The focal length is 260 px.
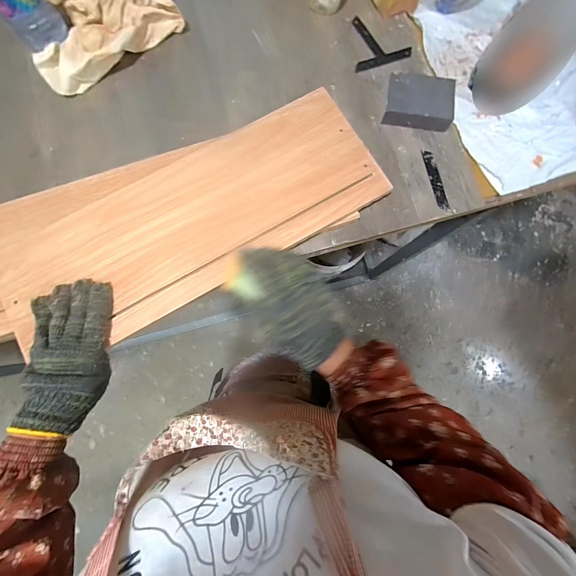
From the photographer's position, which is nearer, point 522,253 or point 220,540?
point 220,540

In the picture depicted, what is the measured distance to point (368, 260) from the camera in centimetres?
118.7

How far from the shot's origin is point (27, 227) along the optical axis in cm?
35.8

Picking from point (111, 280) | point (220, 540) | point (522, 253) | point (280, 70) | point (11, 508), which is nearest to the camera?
point (220, 540)

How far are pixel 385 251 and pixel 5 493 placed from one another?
4.121 ft

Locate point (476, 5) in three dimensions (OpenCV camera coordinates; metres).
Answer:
(0.312, -0.468, 0.438)

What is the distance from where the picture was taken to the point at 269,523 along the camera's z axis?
6.91 inches

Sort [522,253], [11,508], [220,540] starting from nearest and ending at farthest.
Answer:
1. [220,540]
2. [11,508]
3. [522,253]

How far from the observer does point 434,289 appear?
1198 mm

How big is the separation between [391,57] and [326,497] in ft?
1.888

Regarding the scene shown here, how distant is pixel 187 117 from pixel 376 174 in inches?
11.94

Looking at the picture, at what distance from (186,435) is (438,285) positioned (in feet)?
4.094

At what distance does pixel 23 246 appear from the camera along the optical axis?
0.351 metres

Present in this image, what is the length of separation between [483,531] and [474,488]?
34 mm

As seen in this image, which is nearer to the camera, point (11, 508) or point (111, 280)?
point (11, 508)

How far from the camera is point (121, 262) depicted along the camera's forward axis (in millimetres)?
348

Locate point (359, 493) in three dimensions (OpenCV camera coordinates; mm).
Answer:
(50, 142, 183)

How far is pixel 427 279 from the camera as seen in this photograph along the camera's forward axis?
1.208 meters

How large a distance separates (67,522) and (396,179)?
22.71 inches

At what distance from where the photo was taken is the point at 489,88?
40.2 centimetres

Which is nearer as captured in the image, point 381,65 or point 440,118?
point 440,118

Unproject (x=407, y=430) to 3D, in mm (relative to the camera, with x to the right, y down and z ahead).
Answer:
(121, 144, 267)

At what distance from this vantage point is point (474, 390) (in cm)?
112.5
